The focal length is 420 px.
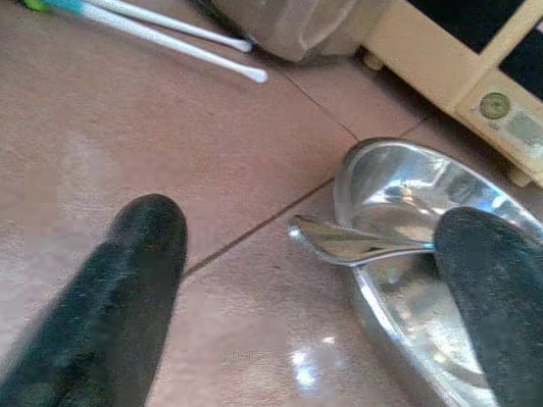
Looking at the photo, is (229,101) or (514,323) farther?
(229,101)

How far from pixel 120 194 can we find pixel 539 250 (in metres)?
0.13

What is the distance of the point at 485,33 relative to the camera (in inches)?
10.94

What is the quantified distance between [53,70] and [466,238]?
175 mm

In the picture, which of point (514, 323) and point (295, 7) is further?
point (295, 7)

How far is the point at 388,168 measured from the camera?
0.20m

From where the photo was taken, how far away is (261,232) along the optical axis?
17.1cm

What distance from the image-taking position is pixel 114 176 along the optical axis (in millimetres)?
156

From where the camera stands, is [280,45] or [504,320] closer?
[504,320]

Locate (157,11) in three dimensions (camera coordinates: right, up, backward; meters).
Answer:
(-0.069, 0.117, -0.251)

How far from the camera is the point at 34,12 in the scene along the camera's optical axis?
0.20 metres

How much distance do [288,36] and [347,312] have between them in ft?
0.57

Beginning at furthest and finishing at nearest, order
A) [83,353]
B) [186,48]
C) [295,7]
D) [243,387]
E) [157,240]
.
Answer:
1. [295,7]
2. [186,48]
3. [243,387]
4. [157,240]
5. [83,353]

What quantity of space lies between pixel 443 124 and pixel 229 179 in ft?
0.77

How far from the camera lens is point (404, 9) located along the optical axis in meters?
0.30

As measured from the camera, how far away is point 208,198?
0.17 metres

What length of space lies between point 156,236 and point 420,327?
0.13m

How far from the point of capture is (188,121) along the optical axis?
197mm

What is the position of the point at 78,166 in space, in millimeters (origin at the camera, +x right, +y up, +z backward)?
(-70, 13, -152)

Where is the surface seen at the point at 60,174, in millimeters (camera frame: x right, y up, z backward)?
(-74, 10, -146)

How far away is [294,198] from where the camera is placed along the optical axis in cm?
19.5

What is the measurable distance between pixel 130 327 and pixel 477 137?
1.188 feet

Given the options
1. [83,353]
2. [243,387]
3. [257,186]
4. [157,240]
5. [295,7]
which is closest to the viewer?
[83,353]
